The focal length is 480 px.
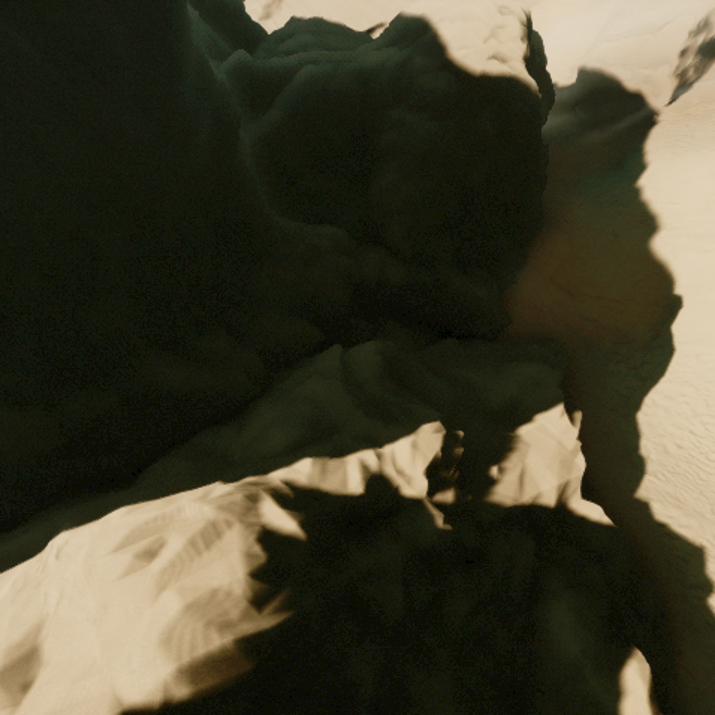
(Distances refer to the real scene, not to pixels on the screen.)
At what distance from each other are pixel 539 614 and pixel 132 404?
1247cm

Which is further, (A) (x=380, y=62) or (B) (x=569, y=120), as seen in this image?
(B) (x=569, y=120)

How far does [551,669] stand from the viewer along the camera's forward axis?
9.91 metres

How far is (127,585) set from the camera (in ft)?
25.7

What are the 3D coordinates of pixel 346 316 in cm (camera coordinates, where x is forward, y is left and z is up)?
(2100, 43, 183)

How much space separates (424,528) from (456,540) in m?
1.03

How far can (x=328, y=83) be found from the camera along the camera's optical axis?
24116 millimetres

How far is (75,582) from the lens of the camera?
8.02m

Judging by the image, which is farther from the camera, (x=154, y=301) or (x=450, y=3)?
(x=450, y=3)

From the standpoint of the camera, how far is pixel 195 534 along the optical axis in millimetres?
8852

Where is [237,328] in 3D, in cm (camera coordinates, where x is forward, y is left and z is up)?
(1828, 445, 112)

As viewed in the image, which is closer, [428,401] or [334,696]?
[334,696]

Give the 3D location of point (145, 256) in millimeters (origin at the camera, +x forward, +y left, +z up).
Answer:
(16181, 6896, 3341)

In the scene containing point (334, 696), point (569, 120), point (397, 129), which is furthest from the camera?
point (569, 120)

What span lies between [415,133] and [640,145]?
15.6 metres

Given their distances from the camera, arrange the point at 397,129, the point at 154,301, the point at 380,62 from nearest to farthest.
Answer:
1. the point at 154,301
2. the point at 397,129
3. the point at 380,62

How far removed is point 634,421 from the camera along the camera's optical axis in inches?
678

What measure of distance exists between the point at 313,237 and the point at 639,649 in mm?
18486

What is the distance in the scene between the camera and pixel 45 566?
353 inches

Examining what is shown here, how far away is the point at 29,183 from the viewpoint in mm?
13237

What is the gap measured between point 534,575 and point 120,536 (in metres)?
9.23

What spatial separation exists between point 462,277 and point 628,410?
920 cm

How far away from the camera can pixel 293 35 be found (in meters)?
34.9
